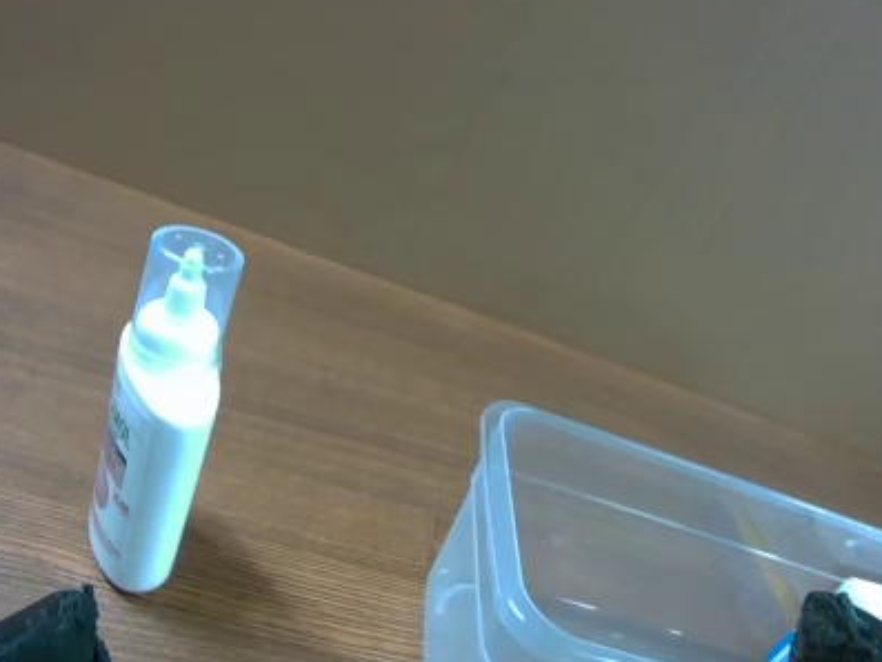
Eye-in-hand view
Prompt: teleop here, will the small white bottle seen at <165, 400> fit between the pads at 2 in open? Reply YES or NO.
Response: YES

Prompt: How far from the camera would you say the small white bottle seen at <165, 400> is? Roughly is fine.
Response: 24 cm

